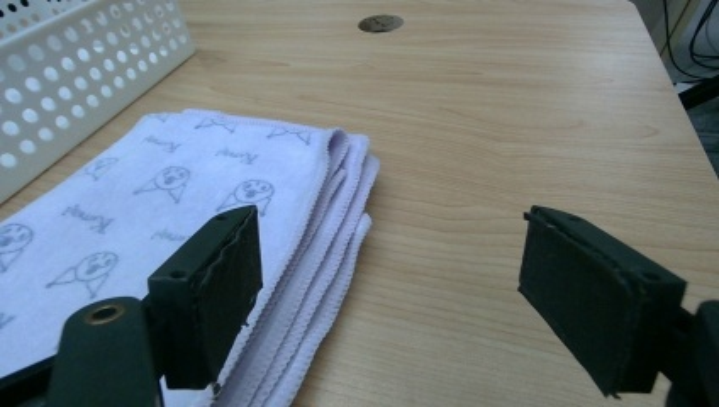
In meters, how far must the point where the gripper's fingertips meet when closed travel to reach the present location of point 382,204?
0.101

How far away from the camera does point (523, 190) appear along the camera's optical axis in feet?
0.690

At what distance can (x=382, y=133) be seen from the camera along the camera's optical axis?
0.261 metres

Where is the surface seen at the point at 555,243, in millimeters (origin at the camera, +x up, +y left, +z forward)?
(-9, -43, 81)

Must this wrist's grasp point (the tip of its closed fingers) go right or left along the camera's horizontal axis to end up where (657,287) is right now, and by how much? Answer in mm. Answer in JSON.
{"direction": "right", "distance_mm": 41}

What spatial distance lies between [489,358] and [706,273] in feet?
0.359

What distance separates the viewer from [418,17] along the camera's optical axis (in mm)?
399

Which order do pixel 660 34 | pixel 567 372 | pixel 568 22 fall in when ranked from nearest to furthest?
pixel 567 372
pixel 568 22
pixel 660 34

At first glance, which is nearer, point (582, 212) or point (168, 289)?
point (168, 289)

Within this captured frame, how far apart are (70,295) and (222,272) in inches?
5.27

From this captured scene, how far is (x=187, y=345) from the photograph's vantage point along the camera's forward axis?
0.066 m

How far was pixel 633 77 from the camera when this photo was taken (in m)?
0.280

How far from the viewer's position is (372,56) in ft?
1.129

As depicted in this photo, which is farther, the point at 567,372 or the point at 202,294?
the point at 567,372

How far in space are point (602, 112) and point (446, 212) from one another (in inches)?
5.74

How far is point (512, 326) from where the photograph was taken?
157 millimetres

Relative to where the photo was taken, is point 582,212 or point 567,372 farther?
point 582,212

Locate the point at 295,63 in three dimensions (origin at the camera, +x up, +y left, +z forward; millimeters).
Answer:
(133, 60, 351)

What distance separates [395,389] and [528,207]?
0.393 ft

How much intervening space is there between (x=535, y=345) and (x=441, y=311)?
39 millimetres

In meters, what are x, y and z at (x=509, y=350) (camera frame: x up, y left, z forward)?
(-0.060, -0.062, 0.151)

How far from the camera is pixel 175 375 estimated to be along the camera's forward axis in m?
0.068

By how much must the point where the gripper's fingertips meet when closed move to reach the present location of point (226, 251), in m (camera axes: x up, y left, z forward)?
(-0.004, 0.037, -0.035)

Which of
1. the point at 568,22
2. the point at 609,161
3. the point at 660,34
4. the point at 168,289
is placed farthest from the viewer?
the point at 660,34

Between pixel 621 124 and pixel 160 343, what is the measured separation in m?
0.285

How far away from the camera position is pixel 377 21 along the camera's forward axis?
403mm

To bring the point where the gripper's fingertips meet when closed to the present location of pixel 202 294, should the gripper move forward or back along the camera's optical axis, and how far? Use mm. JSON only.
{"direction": "back", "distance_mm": 46}
